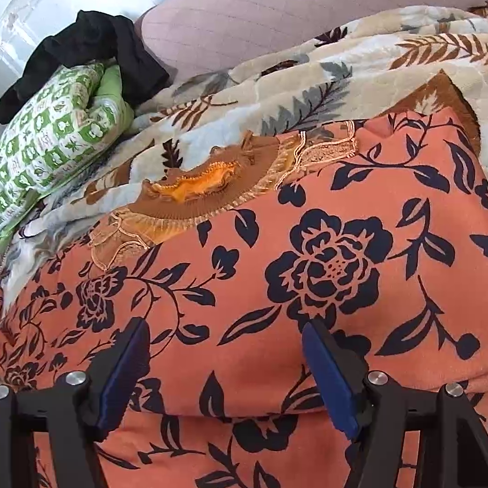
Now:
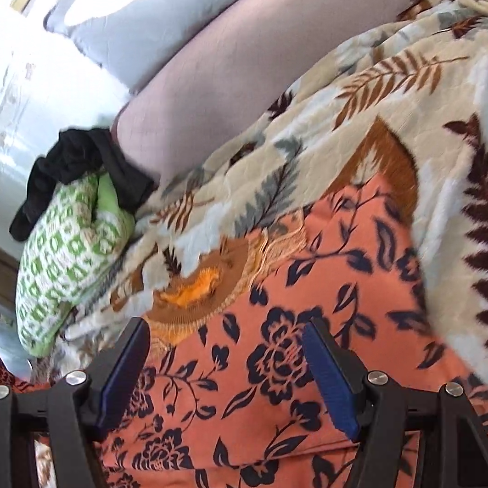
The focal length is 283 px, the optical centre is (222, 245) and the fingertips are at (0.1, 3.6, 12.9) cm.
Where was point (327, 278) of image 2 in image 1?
[389, 188]
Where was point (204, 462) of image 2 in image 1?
[182, 405]
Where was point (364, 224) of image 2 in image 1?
[436, 145]
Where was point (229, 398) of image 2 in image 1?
[233, 318]
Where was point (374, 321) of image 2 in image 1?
[451, 243]
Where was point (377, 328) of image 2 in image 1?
[455, 252]
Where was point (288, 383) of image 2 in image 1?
[330, 305]
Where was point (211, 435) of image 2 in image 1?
[198, 368]
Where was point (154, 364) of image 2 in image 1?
[127, 264]
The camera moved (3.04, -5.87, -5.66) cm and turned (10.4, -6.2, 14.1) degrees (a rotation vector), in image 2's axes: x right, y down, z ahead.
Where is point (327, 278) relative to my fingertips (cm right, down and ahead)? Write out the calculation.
Same point in image 1: (389, 188)
Lens distortion: too large to triangulate
Estimated depth ≈ 20.0 cm
Right of the camera ≈ 7.9 cm
Down from the camera ≈ 2.5 cm
Offset = (right, down, depth) − fingertips = (7.9, 2.5, 20.0) − (0.1, 3.6, 12.9) = (7.8, -1.1, 7.1) cm
Between the fingers? no
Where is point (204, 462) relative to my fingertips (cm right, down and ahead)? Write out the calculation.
Same point in image 1: (182, 405)
Lens distortion: too large to triangulate
Estimated depth ≈ 17.2 cm
Right of the camera ≈ -1.5 cm
Down from the camera ≈ 16.9 cm
Offset = (right, down, depth) − fingertips = (-1.5, 16.9, 17.2) − (0.1, 3.6, 12.9) = (-1.6, 13.3, 4.3) cm
Between the fingers? no
